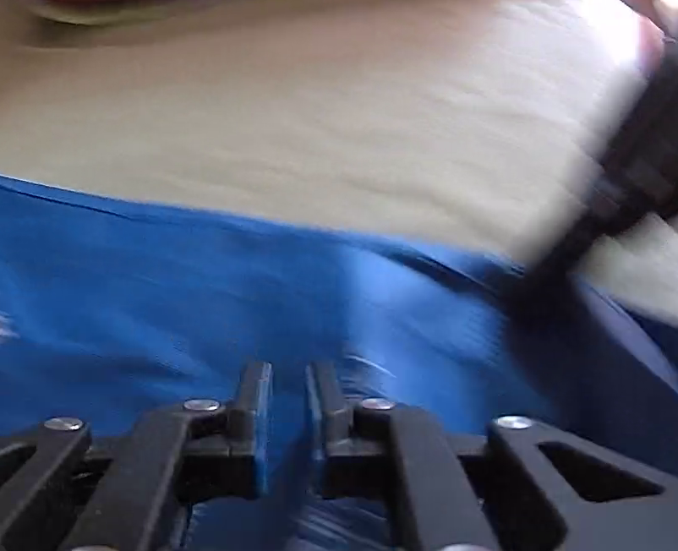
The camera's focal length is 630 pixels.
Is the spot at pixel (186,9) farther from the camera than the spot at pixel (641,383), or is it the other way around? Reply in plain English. My answer is the spot at pixel (186,9).
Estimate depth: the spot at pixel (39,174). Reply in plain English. Estimated at 36.8 cm.
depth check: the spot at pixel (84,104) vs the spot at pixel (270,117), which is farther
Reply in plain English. My answer is the spot at pixel (84,104).
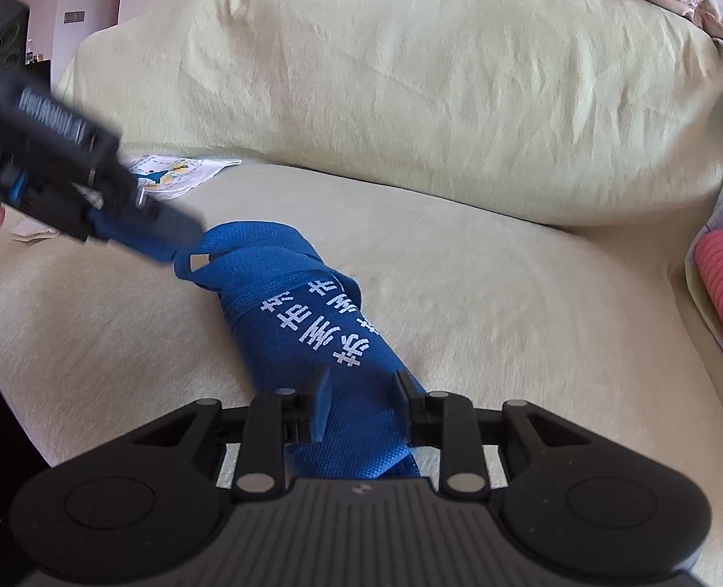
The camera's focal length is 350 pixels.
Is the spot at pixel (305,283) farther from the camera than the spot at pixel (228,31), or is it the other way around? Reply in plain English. My answer is the spot at pixel (228,31).
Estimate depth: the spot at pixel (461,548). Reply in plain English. Estimated at 4.2 cm.
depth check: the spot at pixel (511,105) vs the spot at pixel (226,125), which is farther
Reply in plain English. My answer is the spot at pixel (226,125).
